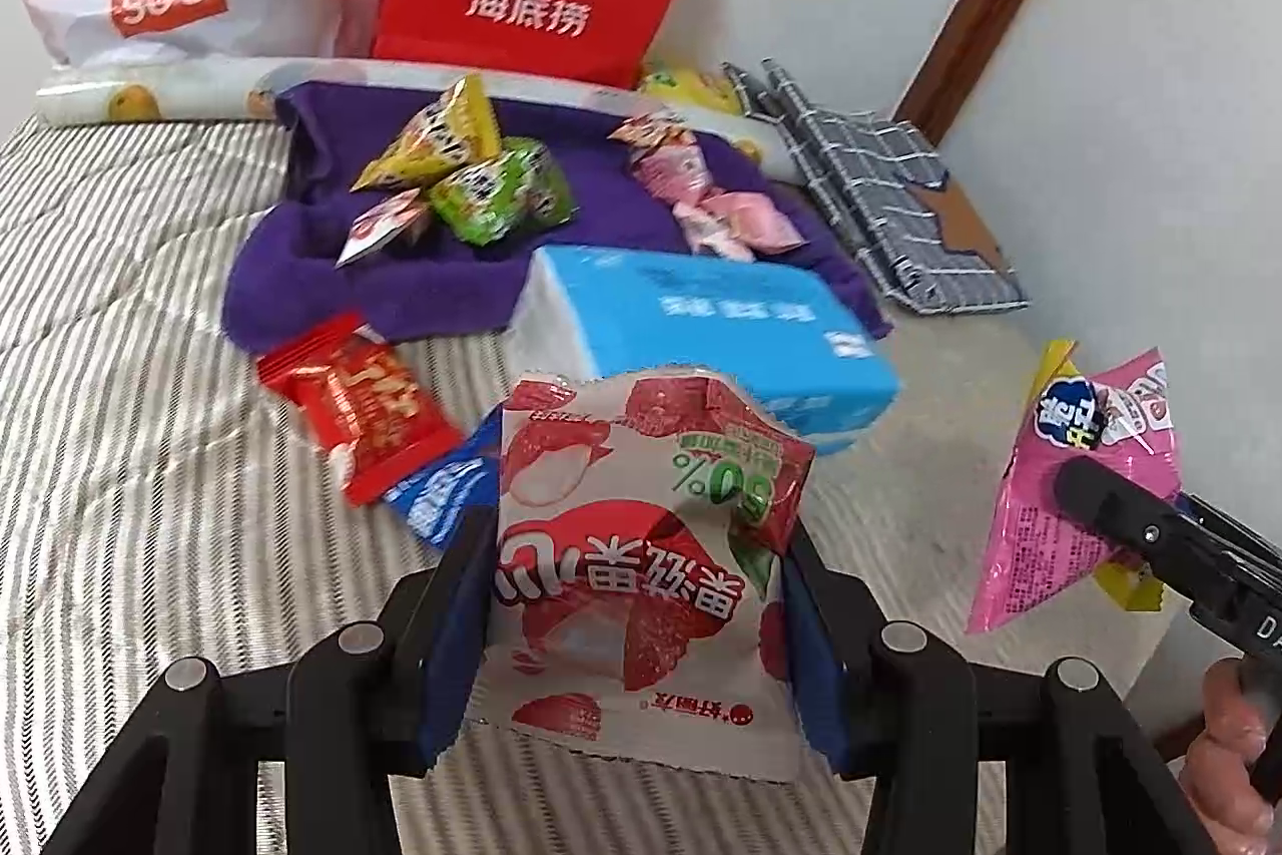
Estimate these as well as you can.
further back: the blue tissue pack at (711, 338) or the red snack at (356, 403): blue tissue pack
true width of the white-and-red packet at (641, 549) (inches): 1.9
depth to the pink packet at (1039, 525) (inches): 6.4
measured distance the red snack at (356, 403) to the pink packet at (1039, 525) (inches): 9.1
